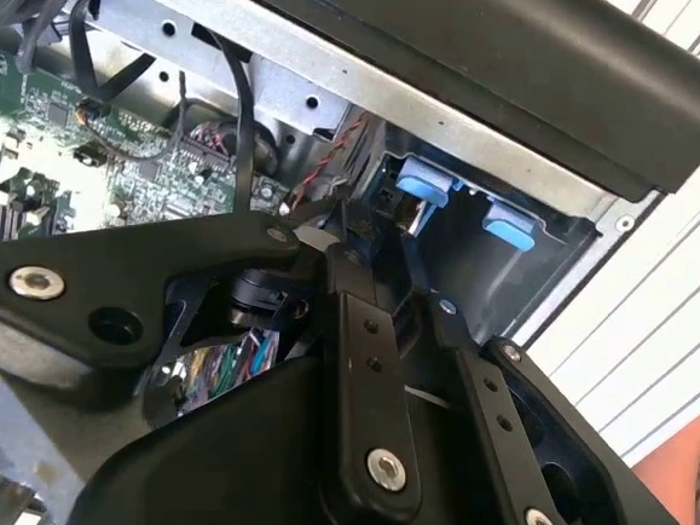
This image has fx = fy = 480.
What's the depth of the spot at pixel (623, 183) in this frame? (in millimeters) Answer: 128
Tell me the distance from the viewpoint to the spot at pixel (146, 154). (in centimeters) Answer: 29.2
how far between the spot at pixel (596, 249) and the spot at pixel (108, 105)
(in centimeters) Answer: 26.9
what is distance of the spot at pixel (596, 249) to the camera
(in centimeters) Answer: 14.1
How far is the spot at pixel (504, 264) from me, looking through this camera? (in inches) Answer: 7.8
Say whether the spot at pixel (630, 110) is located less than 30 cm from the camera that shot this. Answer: Yes
